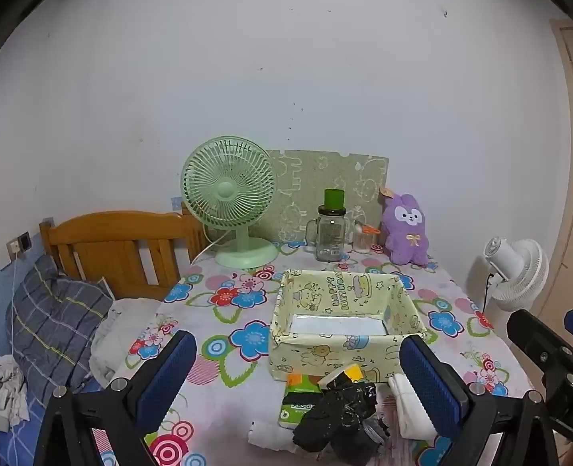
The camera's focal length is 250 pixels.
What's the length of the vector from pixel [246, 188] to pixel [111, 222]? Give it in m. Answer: 0.616 meters
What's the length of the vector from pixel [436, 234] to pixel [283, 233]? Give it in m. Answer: 0.537 meters
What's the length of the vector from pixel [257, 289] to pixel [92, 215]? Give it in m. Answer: 0.758 meters
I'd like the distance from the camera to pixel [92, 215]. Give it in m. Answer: 0.737 meters
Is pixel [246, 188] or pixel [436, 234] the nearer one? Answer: pixel [246, 188]
